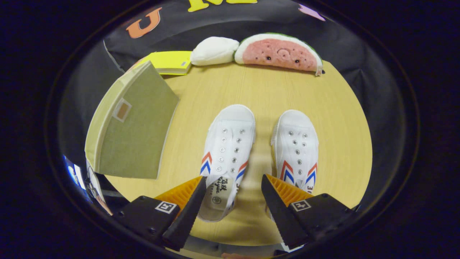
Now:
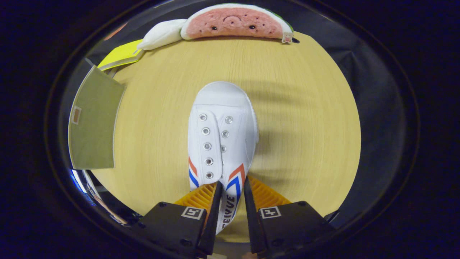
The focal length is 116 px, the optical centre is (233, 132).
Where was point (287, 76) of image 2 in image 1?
[320, 103]
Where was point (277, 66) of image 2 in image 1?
[313, 96]
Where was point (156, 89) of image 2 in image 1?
[221, 105]
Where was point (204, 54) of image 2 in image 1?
[259, 81]
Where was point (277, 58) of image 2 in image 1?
[312, 89]
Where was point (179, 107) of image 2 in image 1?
[253, 124]
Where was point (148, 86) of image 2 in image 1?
[208, 101]
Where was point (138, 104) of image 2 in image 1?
[198, 116]
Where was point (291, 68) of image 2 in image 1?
[321, 97]
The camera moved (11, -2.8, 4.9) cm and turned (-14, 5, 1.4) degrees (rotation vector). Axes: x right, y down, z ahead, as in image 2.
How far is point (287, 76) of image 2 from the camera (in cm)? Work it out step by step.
In image 1: (320, 103)
Lens distortion: too large to triangulate
Depth ≈ 17.7 cm
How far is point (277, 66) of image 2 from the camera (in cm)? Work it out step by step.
In image 1: (313, 96)
Lens distortion: too large to triangulate
Depth ≈ 18.2 cm
